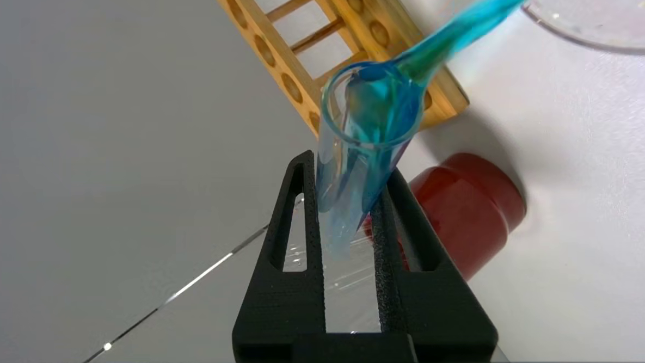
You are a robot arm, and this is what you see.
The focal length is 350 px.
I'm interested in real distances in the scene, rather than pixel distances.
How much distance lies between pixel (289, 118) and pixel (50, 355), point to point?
14 in

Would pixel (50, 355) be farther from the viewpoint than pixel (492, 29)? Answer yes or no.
Yes

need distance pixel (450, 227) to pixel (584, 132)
3 in

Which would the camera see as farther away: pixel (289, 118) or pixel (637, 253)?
Pixel (289, 118)

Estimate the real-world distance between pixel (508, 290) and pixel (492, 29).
10 in

